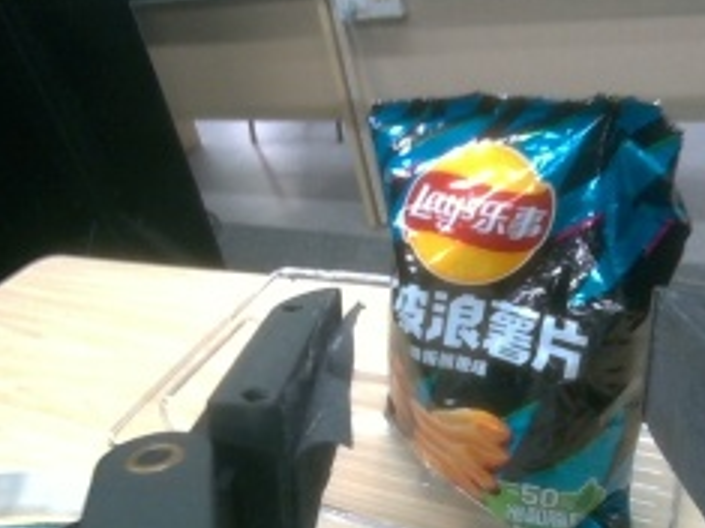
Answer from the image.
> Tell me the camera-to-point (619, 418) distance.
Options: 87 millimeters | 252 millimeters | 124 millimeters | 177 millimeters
252 millimeters
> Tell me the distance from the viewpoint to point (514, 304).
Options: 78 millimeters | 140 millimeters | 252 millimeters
252 millimeters
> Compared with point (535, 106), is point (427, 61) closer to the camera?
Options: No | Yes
No
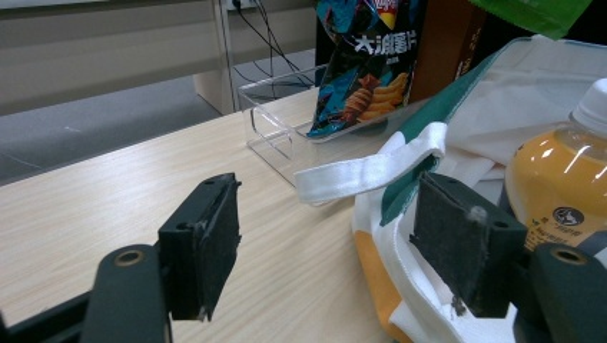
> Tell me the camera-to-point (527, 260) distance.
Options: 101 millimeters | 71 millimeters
71 millimeters
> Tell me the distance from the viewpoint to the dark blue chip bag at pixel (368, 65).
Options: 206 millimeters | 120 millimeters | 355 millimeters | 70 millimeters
355 millimeters
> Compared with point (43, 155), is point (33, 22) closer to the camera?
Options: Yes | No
Yes
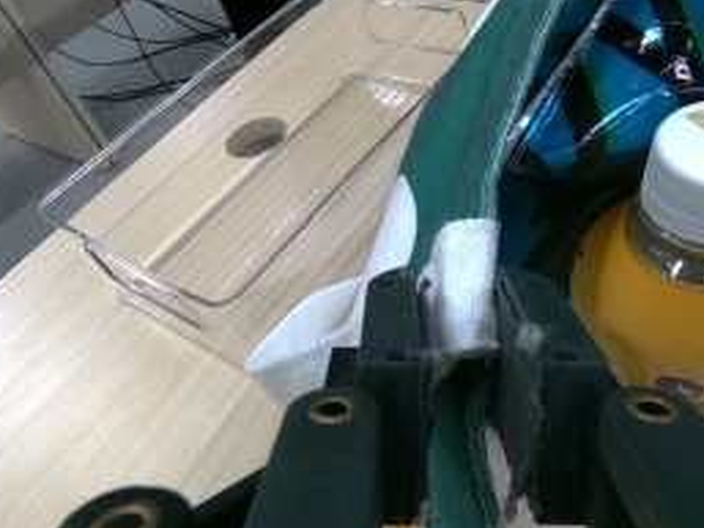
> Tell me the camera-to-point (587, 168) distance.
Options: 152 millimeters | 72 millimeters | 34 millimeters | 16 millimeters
152 millimeters
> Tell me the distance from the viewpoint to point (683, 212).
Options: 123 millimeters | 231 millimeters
123 millimeters
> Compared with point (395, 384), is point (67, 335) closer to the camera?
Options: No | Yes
No
